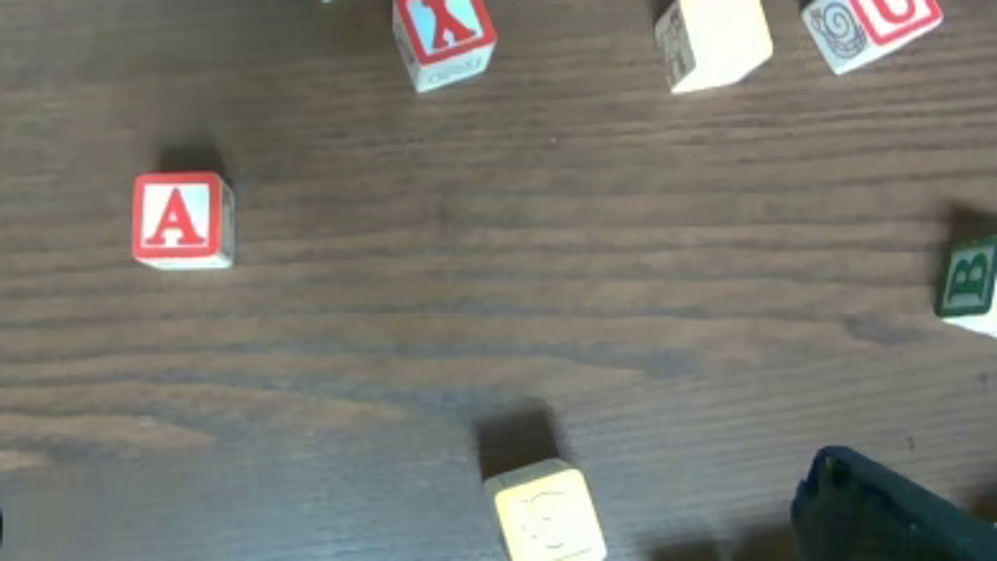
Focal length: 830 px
Input: Would the gripper, opening to 3 inches, be too small for the red-lettered cube at pixel 184,238? Return a boolean.
Output: false
Input: From the camera's view, to reach the yellow-faced cube at pixel 541,493, which way must the red-lettered cube at pixel 184,238 travel horizontally?
Output: right
Input: The yellow-faced cube at pixel 541,493 doesn't move. Which direction in the frame, up or down, does the red-lettered cube at pixel 184,238 have to travel to reach it?
Output: down
